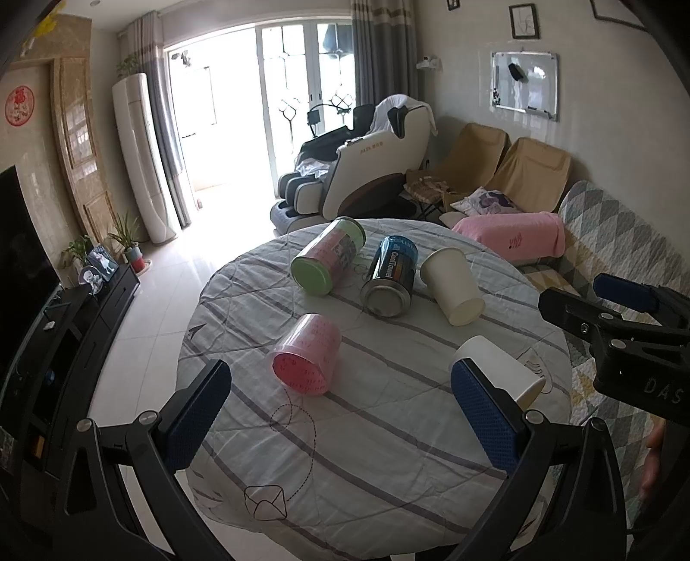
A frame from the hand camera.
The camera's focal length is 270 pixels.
camera range to point (519, 155): 119.6 centimetres
direct distance point (125, 375)–point (519, 155): 257.6 centimetres
point (399, 399) z-depth: 24.4 centimetres
closest to lens, point (379, 271) or point (247, 201): point (379, 271)
estimated depth of point (510, 413): 6.4 centimetres
camera distance point (125, 375) minus point (413, 267): 67.0 centimetres
